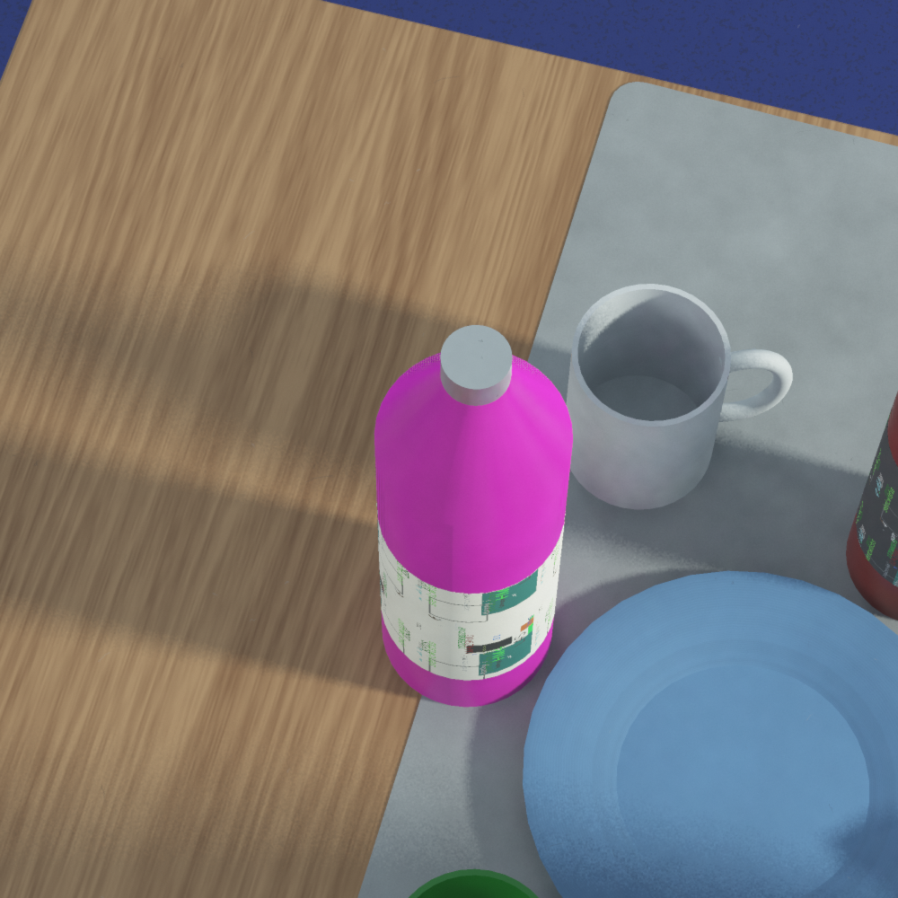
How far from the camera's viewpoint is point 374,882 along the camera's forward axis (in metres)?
1.429

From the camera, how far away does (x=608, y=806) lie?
143.9cm

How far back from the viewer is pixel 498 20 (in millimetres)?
2575

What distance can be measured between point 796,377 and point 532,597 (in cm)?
26.1

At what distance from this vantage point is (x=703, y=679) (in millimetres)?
1470

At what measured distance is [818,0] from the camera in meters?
2.586

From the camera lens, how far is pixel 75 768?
145.3 cm

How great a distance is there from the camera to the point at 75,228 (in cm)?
158.3

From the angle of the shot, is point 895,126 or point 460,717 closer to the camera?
point 460,717

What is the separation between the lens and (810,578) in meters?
1.498

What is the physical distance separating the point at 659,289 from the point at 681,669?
7.64 inches

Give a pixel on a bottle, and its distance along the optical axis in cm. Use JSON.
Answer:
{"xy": [471, 518], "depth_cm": 125.3}

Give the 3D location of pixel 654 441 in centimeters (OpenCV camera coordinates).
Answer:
(10.2, -0.4, 143.6)

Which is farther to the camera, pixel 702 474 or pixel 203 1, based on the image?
pixel 203 1

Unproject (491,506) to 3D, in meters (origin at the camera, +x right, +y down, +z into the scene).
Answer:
(0.019, 0.025, 1.250)

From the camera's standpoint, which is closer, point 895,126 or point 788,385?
point 788,385

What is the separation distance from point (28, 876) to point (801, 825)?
0.385 metres

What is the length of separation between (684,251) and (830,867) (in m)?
0.354
